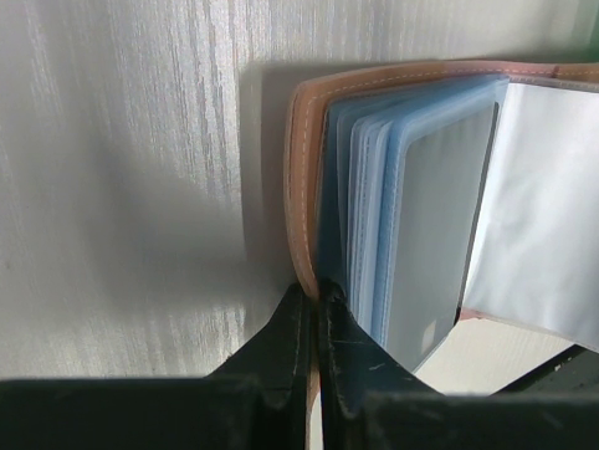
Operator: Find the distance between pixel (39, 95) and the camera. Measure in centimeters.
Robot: I'd estimate 9.1 cm.
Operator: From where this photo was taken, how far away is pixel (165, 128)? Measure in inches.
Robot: The depth is 4.2 in.
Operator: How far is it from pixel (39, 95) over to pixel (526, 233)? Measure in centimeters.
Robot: It's about 14.7 cm.
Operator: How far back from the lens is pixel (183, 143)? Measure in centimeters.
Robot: I'd estimate 11.0 cm.
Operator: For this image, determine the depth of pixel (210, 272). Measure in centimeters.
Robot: The camera is 13.0 cm from pixel (210, 272).
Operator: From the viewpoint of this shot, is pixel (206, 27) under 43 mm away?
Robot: No.
